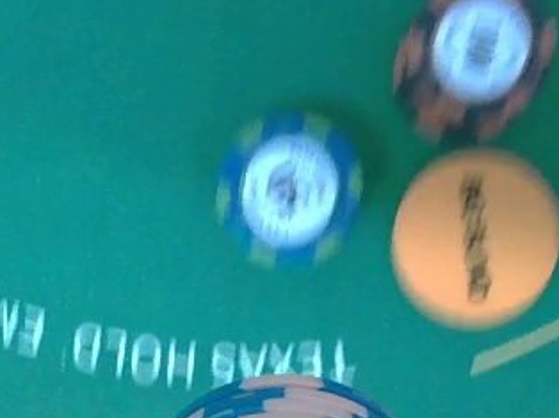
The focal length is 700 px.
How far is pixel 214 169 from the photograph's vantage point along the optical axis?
213 mm

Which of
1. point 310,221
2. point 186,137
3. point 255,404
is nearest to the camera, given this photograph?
point 255,404

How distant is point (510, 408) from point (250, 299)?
8.5 cm

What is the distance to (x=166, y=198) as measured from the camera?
213 mm

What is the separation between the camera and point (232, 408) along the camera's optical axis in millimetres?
81

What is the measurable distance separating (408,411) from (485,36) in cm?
11.1

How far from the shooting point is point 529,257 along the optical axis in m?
0.204

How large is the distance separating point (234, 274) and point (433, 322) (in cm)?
6.2

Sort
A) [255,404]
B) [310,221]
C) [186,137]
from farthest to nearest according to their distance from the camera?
[186,137]
[310,221]
[255,404]

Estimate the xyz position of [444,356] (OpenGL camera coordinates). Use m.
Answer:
(0.050, -0.045, -0.207)

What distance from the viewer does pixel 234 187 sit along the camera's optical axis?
7.70 inches

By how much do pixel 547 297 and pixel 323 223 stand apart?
73 mm

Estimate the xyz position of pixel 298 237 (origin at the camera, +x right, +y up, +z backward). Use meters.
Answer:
(0.005, -0.008, -0.194)

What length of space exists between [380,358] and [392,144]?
64 millimetres

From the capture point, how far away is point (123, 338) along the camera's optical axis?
213mm

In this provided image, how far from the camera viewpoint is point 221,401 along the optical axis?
84 mm

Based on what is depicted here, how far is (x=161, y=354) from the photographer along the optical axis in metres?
0.212

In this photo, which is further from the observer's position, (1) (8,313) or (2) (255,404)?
(1) (8,313)

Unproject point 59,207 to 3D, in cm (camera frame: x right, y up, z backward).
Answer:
(-6.8, 0.0, -21.5)

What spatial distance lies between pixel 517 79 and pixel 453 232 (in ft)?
0.152

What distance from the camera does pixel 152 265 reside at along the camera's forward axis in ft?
0.699

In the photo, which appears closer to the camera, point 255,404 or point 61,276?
point 255,404
